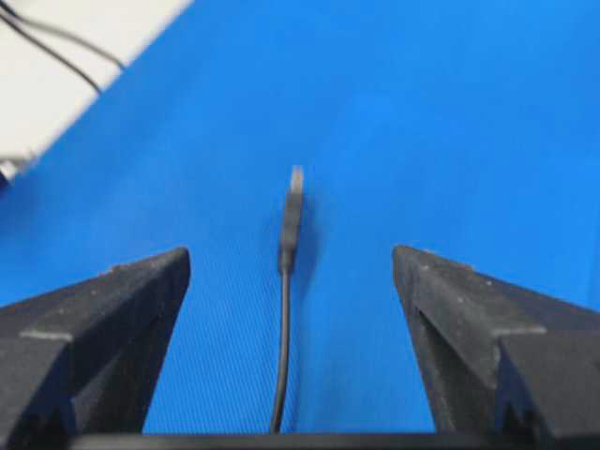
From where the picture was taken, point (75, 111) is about 29 centimeters away.
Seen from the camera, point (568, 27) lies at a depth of 34 centimeters.
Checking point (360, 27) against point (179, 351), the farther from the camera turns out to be point (360, 27).
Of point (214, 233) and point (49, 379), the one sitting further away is point (214, 233).
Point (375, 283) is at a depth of 24 centimeters.
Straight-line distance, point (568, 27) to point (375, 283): 21 centimeters.
